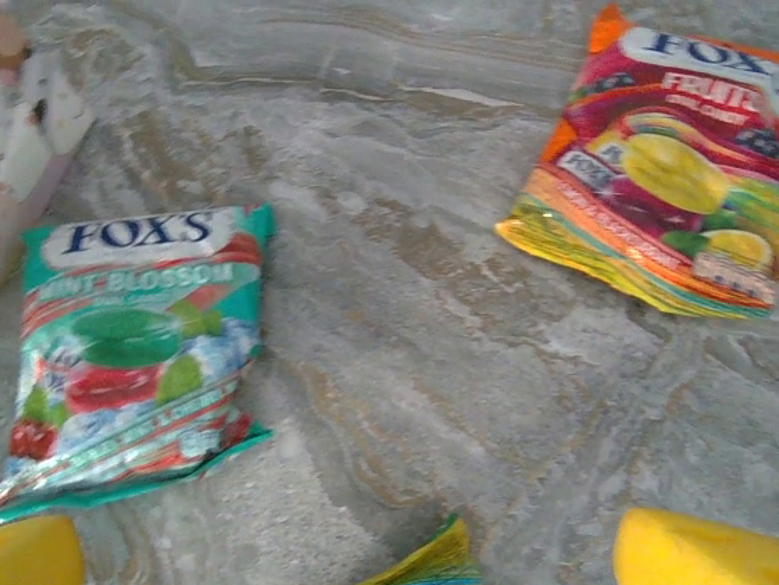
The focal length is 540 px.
If a scanner moves across this frame left to right, which of the teal packet at <133, 355> or the red-orange packet at <661, 181> gets scanned earlier?
The teal packet
Which way in the image should the red-orange packet at <661, 181> be dragged so it ends up nearer the teal packet at <133, 355>, right or left?
Left
